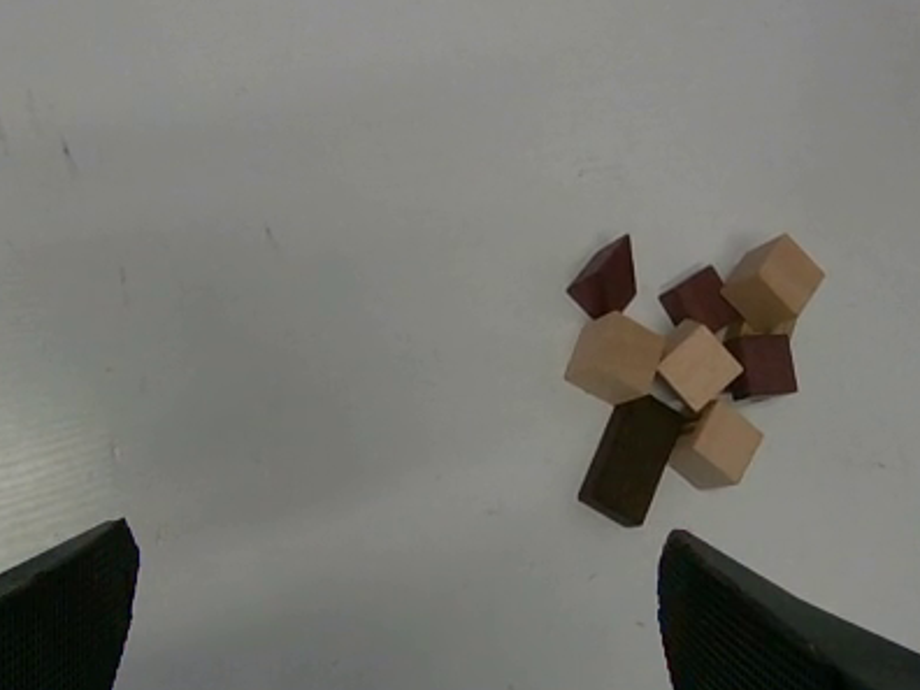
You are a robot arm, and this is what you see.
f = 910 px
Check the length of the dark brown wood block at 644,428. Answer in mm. 60 mm
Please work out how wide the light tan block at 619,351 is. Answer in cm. 3.8 cm
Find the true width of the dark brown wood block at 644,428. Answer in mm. 33 mm
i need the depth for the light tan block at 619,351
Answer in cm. 40.8 cm
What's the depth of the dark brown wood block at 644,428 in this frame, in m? 0.422 m
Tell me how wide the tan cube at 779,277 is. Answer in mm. 42 mm
